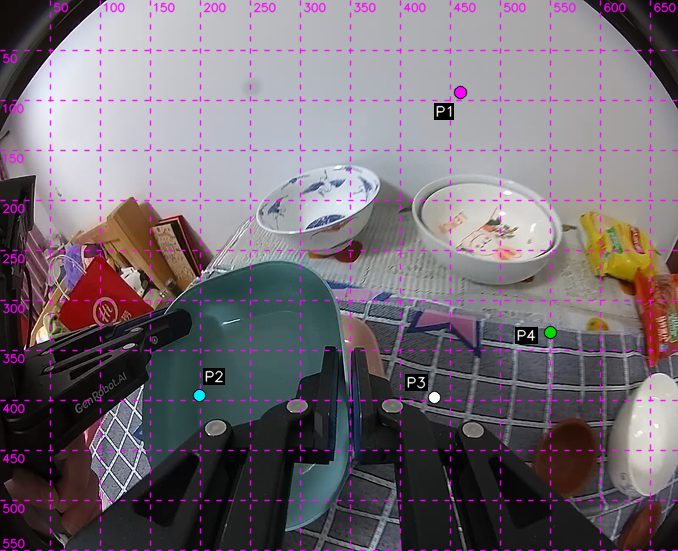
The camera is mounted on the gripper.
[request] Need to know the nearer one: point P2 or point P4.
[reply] point P2
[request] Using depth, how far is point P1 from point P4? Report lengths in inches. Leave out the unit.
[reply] 12.8
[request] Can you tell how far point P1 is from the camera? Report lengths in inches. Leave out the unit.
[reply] 10.1
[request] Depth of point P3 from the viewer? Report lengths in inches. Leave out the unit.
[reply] 8.5
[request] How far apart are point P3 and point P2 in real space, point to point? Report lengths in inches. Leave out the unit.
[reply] 7.7
